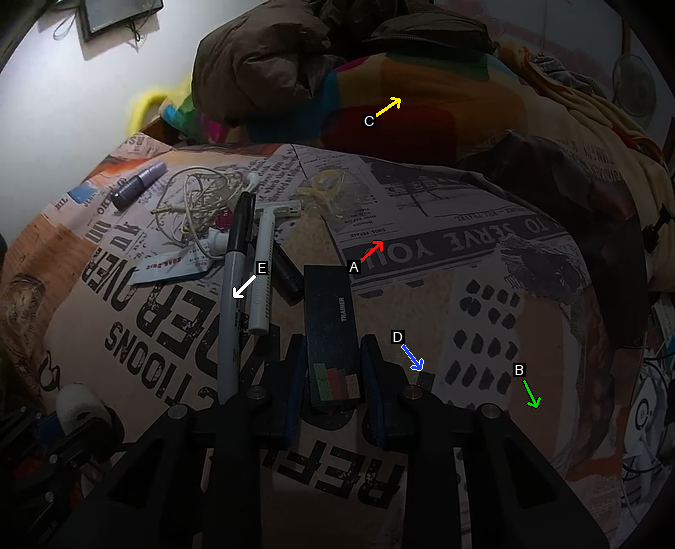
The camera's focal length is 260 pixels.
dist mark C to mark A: 21.9 cm
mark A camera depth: 16.2 cm
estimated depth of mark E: 13.0 cm
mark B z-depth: 9.3 cm
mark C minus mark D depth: 13.5 cm
